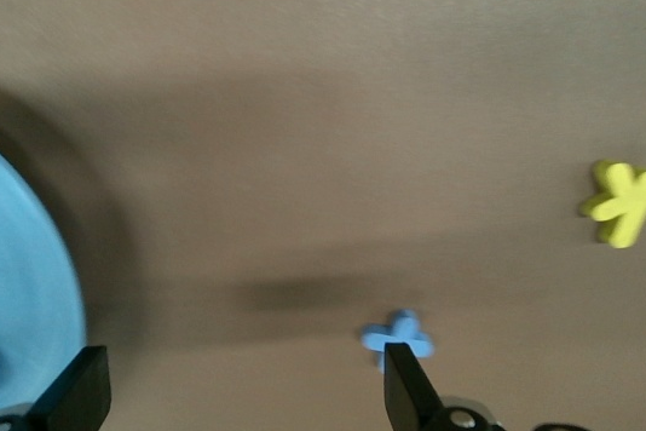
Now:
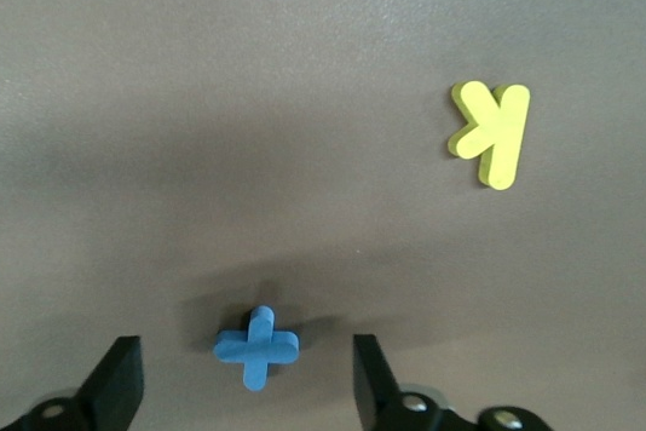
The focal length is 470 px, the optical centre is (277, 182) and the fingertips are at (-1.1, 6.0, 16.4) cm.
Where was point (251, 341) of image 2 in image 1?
[396, 336]
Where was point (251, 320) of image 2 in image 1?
[396, 319]
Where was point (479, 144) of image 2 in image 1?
[612, 211]
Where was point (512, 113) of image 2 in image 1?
[644, 191]
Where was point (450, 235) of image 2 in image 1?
[565, 276]
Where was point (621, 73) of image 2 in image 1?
out of view
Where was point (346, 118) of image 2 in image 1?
[493, 168]
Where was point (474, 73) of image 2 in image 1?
[619, 155]
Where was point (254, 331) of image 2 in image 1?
[399, 329]
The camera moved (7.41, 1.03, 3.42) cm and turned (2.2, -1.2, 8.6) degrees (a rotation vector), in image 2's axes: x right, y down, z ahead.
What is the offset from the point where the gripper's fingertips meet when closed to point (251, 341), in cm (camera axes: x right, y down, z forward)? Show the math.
Match in image 1: (396, 336)
Lens distortion: small
Without the rotation = (396, 336) rotated by (-2.2, 1.2, -8.6) degrees = (432, 336)
Parallax in x = 432 - 251 = 181 px
Pixels from centre = 432 - 277 = 155 px
Depth = (focal length * move right - pixels from centre * move ahead) / parallax = (470 * 7.41 - 155 * 3.42) / 181 = (3482.7 - 530.1) / 181 = 2952.6 / 181 = 16.3 cm
Right of the camera = (x - centre x) * depth / focal length = (251 - 277) * 16.3 / 470 = -0.9 cm
Down from the camera = (y - centre y) * depth / focal length = (341 - 182) * 16.3 / 470 = 5.5 cm
Offset = (right, down, depth) - fingertips = (-0.9, 5.5, 16.3) - (-1.1, 6.0, 16.4) = (0.2, -0.5, -0.1) cm
Would the fingertips close on that exact spot? yes
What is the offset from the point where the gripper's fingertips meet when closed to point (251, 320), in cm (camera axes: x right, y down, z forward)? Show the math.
Match in image 1: (396, 319)
Lens distortion: small
Without the rotation = (396, 319) rotated by (-2.2, 1.2, -8.6) degrees = (429, 319)
Parallax in x = 429 - 251 = 178 px
Pixels from centre = 429 - 277 = 152 px
Depth = (focal length * move right - pixels from centre * move ahead) / parallax = (470 * 7.41 - 152 * 3.42) / 178 = (3482.7 - 519.84) / 178 = 2962.86 / 178 = 16.6 cm
Right of the camera = (x - centre x) * depth / focal length = (251 - 277) * 16.6 / 470 = -0.9 cm
Down from the camera = (y - centre y) * depth / focal length = (320 - 182) * 16.6 / 470 = 4.9 cm
Offset = (right, down, depth) - fingertips = (-0.9, 4.9, 16.6) - (-1.1, 6.0, 16.4) = (0.2, -1.1, 0.2) cm
Would the fingertips close on that exact spot? maybe
